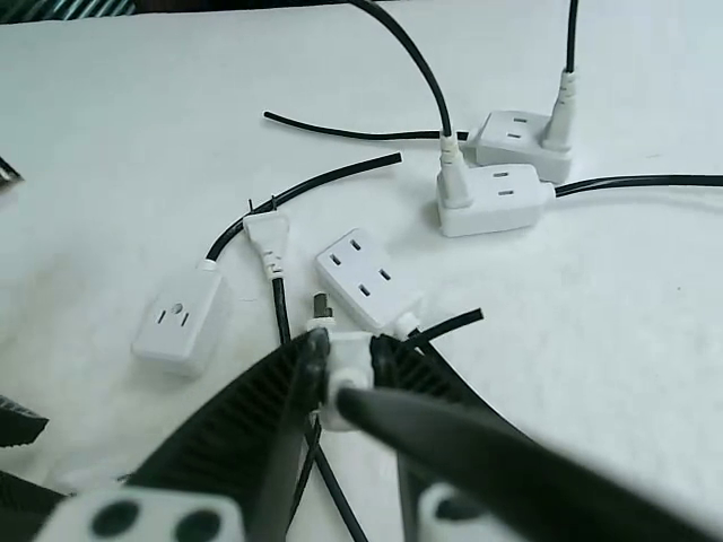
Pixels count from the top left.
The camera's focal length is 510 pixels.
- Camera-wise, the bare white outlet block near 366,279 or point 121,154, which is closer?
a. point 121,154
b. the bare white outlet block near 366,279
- b
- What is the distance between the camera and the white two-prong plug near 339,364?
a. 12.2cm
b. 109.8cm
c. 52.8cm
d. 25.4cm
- a
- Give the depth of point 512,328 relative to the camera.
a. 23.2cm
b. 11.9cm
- a
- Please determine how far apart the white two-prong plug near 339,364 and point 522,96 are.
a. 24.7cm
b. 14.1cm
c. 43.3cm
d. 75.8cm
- a
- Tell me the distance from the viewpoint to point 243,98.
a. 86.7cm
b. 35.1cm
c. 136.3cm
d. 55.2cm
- b
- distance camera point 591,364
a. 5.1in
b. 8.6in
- b
